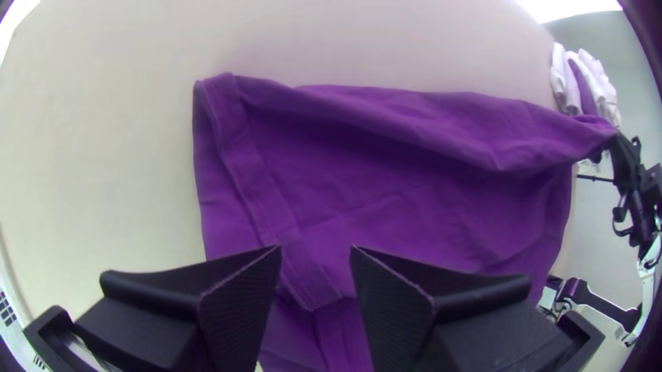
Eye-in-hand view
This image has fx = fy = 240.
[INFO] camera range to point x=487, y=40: 8 in
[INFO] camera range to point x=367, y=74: 6 in
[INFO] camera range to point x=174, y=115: 5 in
